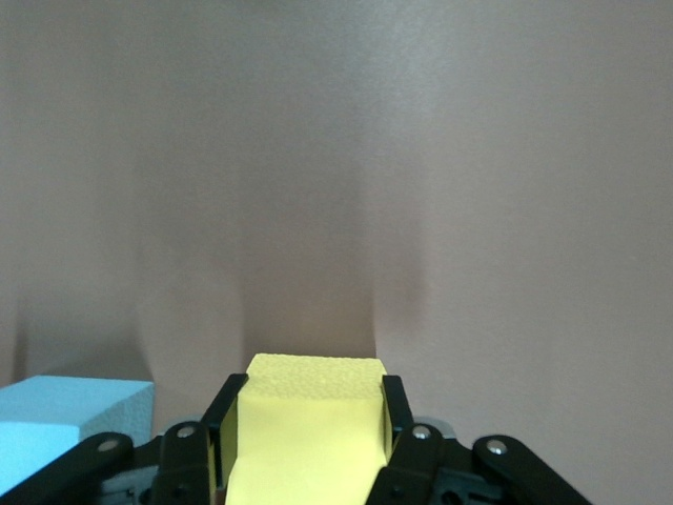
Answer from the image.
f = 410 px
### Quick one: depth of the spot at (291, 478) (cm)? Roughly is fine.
About 14 centimeters from the camera.

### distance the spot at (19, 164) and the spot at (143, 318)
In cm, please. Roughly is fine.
~10 centimeters

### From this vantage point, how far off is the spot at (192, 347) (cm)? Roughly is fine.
I'd estimate 21 centimeters.

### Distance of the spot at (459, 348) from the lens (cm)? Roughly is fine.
About 20 centimeters.

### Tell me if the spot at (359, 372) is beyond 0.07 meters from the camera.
yes

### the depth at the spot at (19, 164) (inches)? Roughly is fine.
Somewhere near 8 inches.

